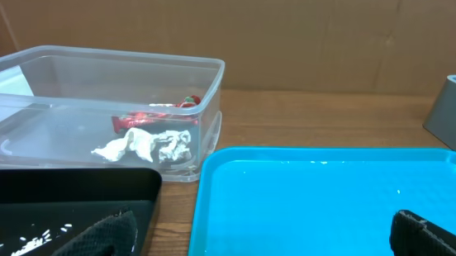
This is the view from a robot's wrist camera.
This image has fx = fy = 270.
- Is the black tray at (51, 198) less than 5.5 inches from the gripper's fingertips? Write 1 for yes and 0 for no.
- 0
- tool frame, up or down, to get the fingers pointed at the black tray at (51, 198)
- down
